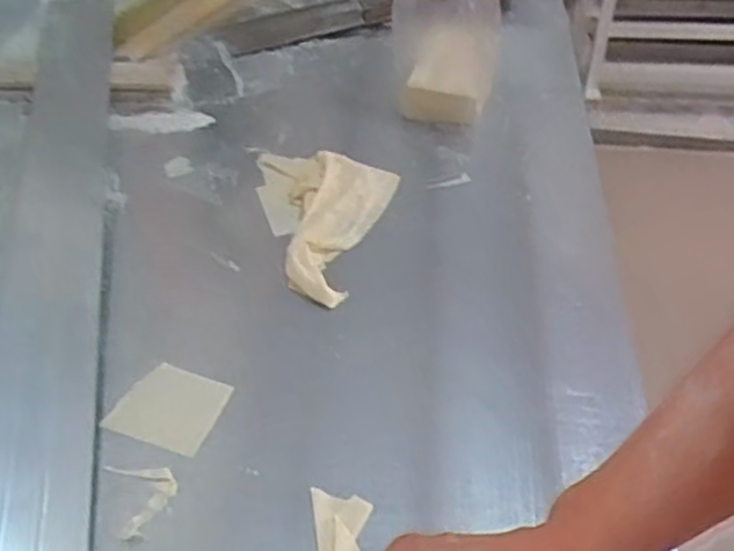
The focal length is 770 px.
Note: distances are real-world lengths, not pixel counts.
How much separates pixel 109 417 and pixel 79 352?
0.220 feet

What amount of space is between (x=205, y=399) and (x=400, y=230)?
297mm

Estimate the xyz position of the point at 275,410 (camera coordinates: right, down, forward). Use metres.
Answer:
(-0.080, 0.118, 0.674)

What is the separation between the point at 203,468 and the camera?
0.628 metres

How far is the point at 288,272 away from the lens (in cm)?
77.1

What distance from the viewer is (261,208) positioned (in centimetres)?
84.8

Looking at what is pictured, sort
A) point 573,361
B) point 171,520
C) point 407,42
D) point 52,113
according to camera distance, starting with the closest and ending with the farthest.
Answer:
point 171,520 → point 573,361 → point 52,113 → point 407,42

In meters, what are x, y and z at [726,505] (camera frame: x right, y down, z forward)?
(0.175, 0.112, 0.373)

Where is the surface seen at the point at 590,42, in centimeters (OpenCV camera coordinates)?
(70.2, -73.1, 240.7)

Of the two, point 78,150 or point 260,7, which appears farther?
point 260,7

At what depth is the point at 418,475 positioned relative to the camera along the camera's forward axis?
631mm

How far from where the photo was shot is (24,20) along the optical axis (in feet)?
3.500

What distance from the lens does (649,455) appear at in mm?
367

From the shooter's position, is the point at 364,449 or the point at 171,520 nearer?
the point at 171,520

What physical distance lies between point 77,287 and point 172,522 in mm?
273

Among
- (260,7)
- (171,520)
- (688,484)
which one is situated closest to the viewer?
(688,484)

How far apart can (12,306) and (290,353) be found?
0.889ft

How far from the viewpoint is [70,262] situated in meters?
0.781

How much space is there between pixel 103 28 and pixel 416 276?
0.589 m

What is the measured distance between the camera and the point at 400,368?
72.6cm

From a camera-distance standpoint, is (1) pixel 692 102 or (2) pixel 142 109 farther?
(1) pixel 692 102

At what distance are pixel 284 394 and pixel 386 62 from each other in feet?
1.968

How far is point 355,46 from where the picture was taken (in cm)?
113.0
